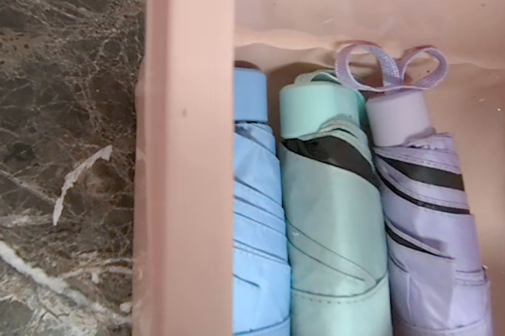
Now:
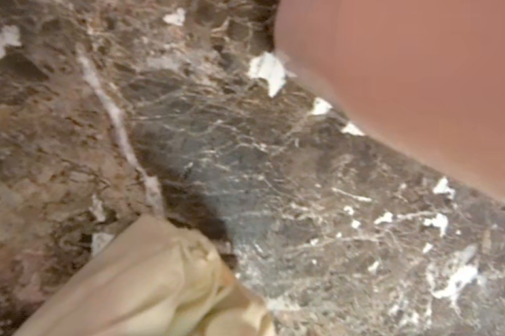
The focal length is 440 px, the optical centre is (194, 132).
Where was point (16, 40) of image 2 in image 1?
out of view
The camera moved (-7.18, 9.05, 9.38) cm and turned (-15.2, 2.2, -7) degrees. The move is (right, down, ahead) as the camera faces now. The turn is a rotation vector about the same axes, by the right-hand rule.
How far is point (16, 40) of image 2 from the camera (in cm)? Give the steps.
Same point in image 1: out of view, so can't triangulate
Depth ≈ 11.5 cm
